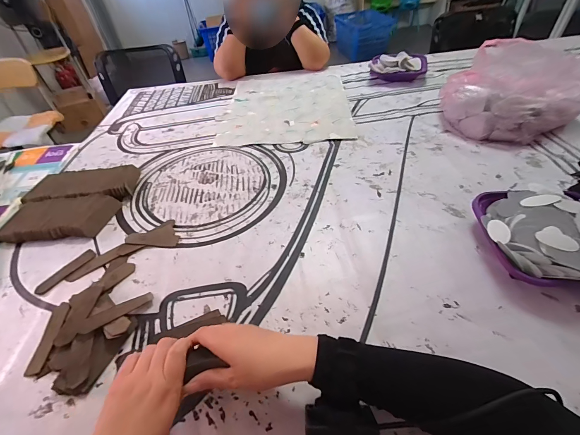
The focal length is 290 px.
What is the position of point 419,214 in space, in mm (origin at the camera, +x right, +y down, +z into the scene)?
(243, -6, 539)

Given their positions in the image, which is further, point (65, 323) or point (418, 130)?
point (418, 130)

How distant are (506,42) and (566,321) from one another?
69.7 cm

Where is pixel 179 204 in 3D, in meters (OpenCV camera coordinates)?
(-0.232, -0.028, 0.606)

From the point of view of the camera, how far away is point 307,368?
0.276m

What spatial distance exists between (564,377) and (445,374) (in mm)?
163

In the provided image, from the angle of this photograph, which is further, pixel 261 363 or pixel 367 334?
pixel 367 334

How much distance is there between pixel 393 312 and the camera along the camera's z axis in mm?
406

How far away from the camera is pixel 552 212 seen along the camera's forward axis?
1.416ft

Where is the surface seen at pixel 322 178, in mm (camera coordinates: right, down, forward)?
(71, -86, 629)

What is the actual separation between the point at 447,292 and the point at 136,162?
741 millimetres

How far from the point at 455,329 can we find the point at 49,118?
2.247 metres

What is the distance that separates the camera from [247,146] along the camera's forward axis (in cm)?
74.2

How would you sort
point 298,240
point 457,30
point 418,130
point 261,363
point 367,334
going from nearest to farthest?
1. point 261,363
2. point 367,334
3. point 298,240
4. point 418,130
5. point 457,30

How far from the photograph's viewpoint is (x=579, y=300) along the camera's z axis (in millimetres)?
393

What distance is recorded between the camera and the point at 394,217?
0.531m

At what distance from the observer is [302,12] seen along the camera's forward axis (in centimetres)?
109.8

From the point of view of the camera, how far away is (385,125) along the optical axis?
0.773m

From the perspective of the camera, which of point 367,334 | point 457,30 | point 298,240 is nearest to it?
point 367,334

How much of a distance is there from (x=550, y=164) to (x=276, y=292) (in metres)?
0.646

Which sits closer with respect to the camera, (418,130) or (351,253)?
(351,253)

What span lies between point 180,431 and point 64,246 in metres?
0.417

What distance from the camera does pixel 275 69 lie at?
1.191 metres
